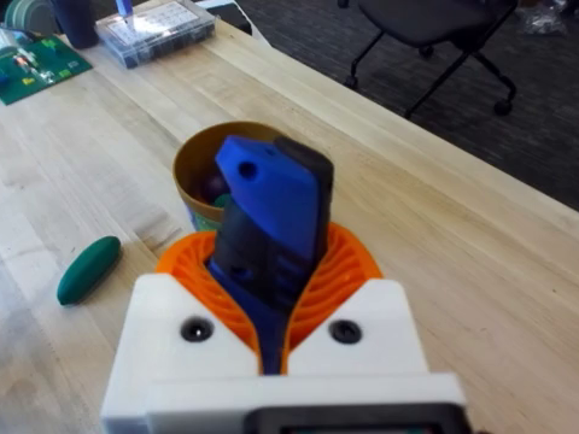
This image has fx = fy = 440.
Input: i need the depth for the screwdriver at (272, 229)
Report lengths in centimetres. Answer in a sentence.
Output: The screwdriver at (272, 229) appears at a camera distance of 16.1 centimetres.
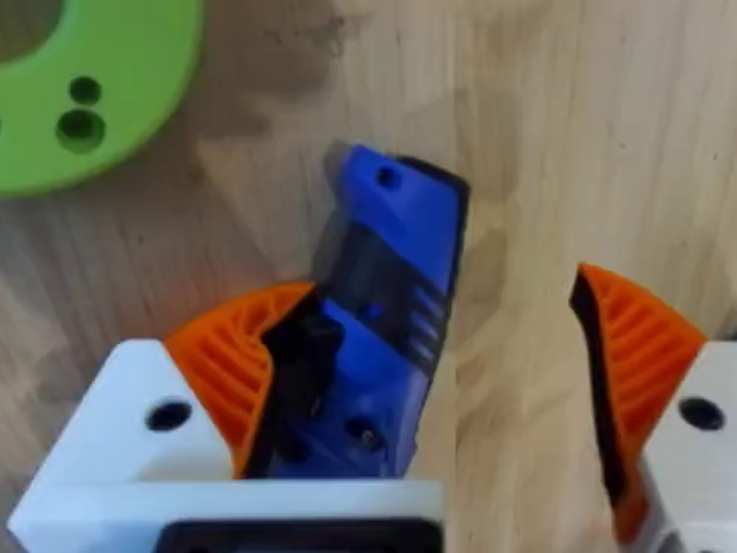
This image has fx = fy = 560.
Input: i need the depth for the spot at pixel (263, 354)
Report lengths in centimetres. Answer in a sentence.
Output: The spot at pixel (263, 354) appears at a camera distance of 17.0 centimetres.
